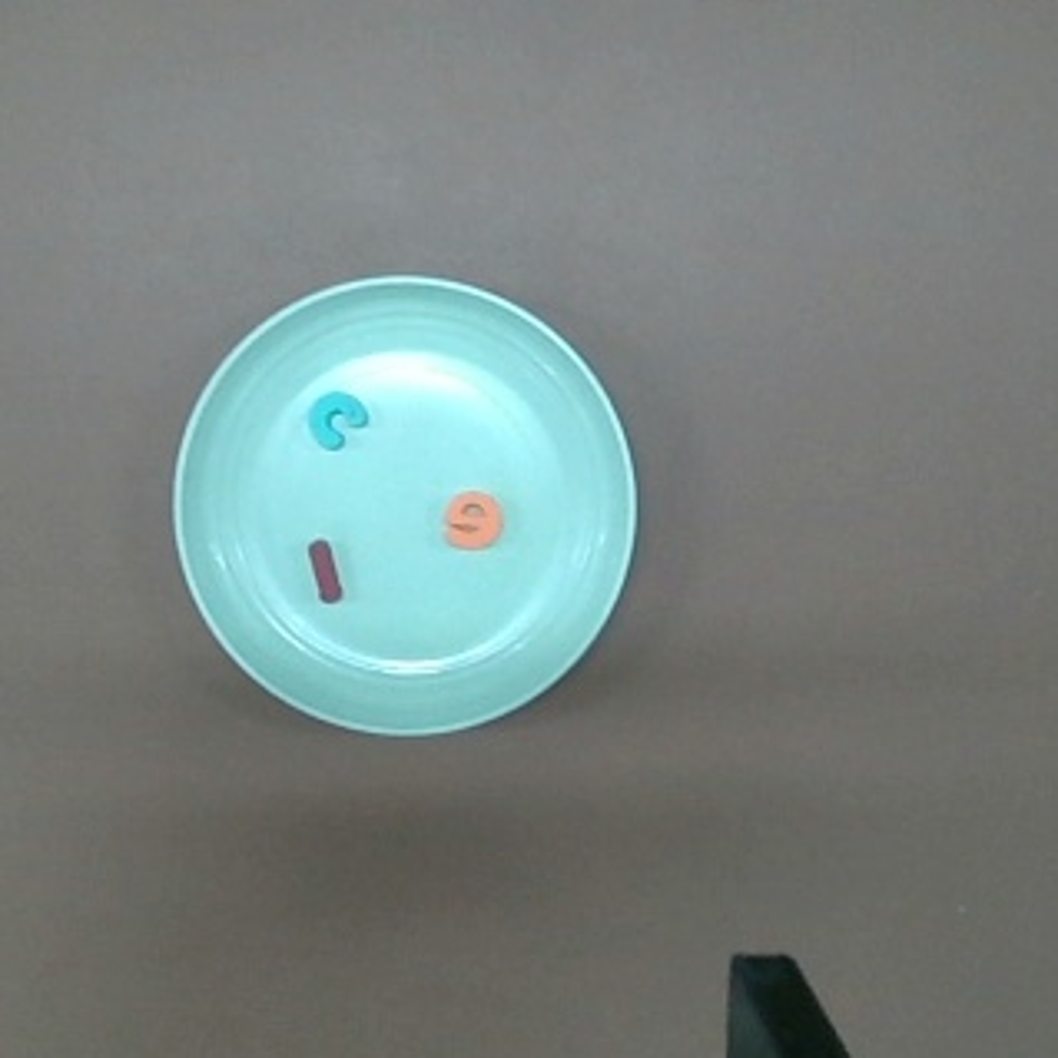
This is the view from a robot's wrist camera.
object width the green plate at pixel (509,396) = 0.20 m.
